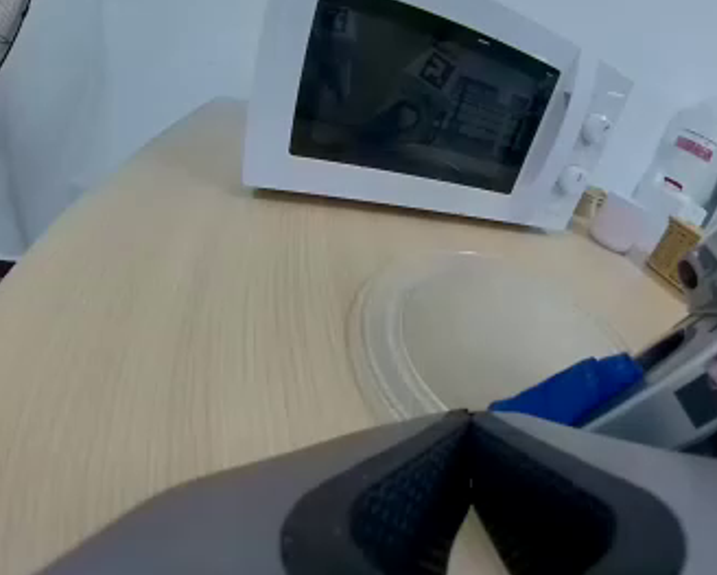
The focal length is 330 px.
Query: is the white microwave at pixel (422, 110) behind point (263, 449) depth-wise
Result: yes
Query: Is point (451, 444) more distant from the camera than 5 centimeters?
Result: yes
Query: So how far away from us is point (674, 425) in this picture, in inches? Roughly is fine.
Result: 3 inches
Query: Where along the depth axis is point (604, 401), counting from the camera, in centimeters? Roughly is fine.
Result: 12 centimeters
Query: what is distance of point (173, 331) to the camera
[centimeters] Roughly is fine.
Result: 21 centimeters
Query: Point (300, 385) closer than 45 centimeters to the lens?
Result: yes
